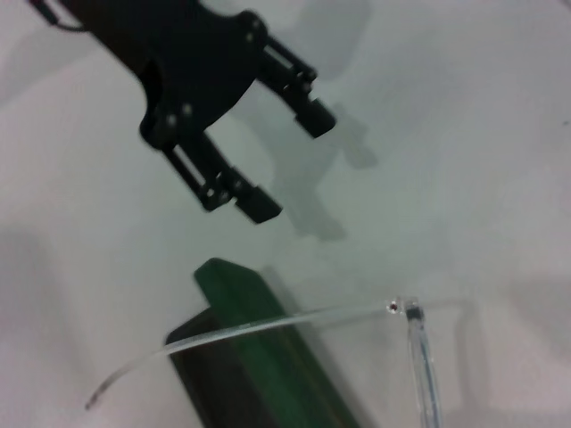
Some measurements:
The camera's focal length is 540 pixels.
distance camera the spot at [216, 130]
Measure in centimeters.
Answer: 44.8 centimetres
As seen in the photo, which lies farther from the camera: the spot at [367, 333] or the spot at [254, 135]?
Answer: the spot at [254, 135]
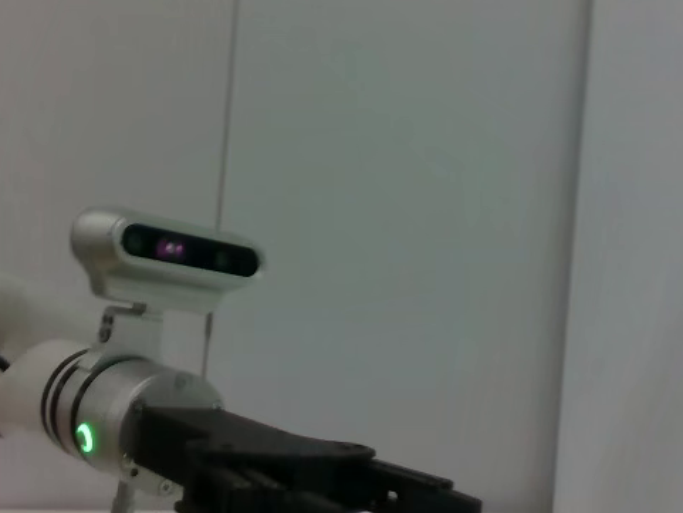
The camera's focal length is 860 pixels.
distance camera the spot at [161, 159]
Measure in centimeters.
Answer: 76.0 centimetres
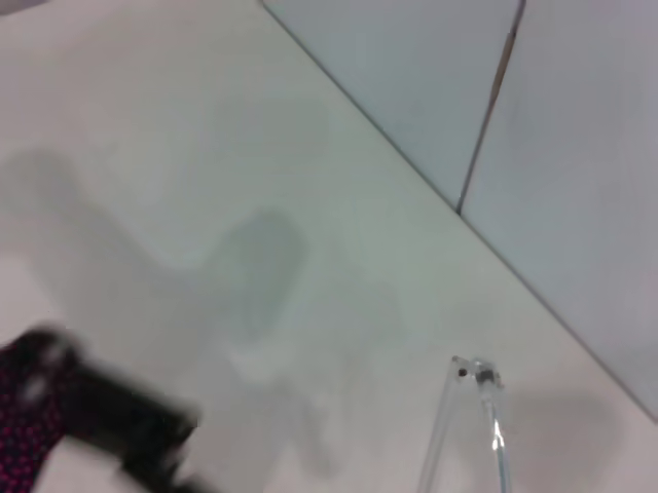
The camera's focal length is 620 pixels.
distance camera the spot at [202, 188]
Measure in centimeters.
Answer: 49.5 centimetres
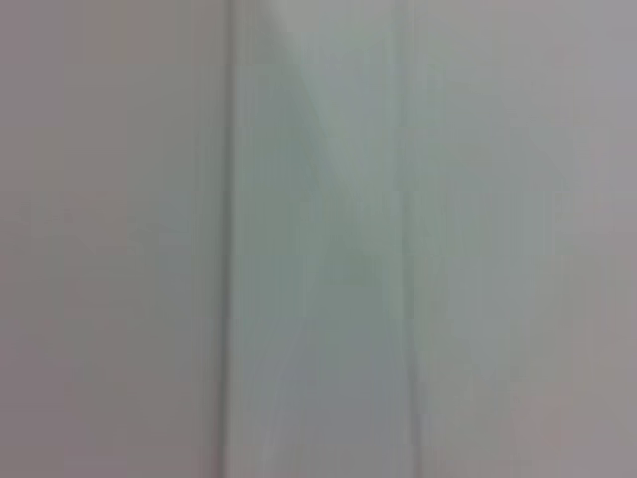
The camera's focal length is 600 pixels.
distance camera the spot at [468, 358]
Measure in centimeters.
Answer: 56.4 centimetres
